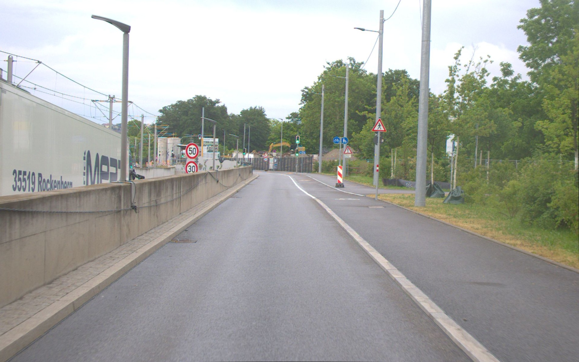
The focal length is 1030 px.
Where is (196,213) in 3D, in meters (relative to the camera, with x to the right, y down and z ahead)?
(-2.38, 0.94, 26.82)

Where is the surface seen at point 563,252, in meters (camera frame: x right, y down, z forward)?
(4.58, 1.24, 17.17)

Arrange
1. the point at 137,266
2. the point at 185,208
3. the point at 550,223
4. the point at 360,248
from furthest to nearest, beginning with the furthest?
1. the point at 185,208
2. the point at 550,223
3. the point at 360,248
4. the point at 137,266

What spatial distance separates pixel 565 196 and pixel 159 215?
29.2 ft

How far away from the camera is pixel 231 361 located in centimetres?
792

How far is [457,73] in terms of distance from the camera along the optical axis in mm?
37626

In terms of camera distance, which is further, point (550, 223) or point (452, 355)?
point (550, 223)

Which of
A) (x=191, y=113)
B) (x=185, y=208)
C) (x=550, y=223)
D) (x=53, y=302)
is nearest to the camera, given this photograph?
(x=53, y=302)

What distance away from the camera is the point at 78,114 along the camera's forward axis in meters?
20.7

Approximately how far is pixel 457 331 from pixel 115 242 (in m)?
7.11

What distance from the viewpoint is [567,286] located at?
1231 centimetres

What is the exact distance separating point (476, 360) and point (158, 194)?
12.8 meters

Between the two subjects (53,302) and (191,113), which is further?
(191,113)

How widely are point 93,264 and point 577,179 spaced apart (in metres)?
14.2

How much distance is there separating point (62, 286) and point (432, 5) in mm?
24376

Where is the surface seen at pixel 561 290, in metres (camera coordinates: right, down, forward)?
(3.15, 1.29, 11.87)

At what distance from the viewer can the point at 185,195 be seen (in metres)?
25.5

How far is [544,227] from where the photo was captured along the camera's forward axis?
2328 cm

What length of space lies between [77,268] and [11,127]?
3.86m

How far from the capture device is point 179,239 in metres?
19.6

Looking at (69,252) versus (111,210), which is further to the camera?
(111,210)

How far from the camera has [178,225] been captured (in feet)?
71.3

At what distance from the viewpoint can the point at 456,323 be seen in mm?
9515
